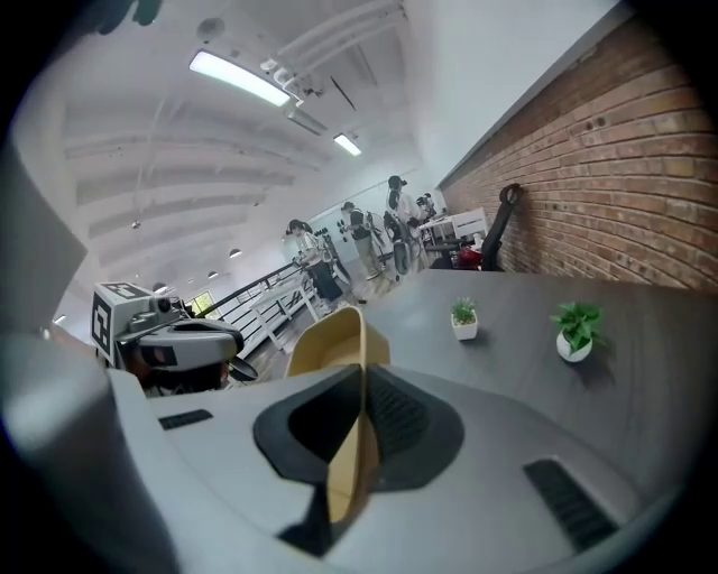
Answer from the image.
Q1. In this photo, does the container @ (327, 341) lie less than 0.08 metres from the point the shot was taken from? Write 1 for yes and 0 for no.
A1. 0

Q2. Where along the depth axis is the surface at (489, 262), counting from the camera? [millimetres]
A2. 1161 millimetres

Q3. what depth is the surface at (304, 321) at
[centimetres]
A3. 296.2 centimetres

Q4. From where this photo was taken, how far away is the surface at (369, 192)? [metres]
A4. 4.495 metres

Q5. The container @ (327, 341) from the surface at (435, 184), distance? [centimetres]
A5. 459.4 centimetres

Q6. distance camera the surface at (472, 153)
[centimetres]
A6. 131.5 centimetres

